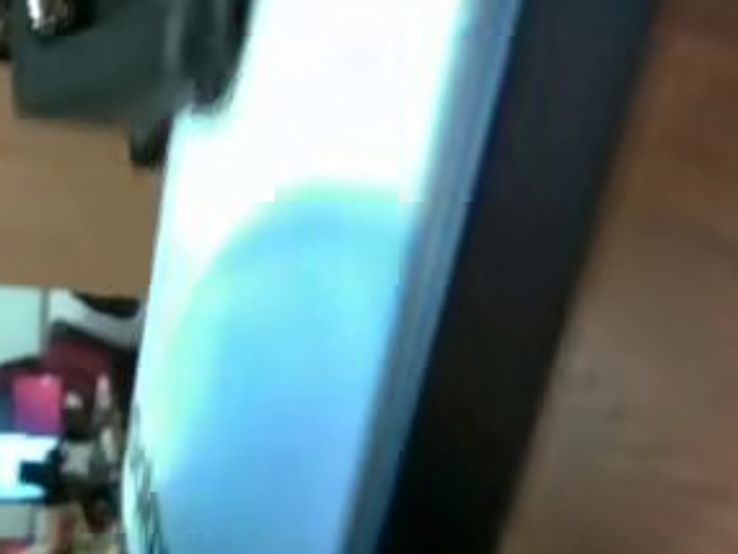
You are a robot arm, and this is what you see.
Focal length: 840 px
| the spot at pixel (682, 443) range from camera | 0.387 m. |
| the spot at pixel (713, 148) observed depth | 0.387 m. |
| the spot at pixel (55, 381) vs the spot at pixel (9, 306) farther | The spot at pixel (9, 306). |
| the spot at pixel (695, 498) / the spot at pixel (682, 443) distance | 0.024 m. |
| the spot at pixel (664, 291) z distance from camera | 0.406 m. |
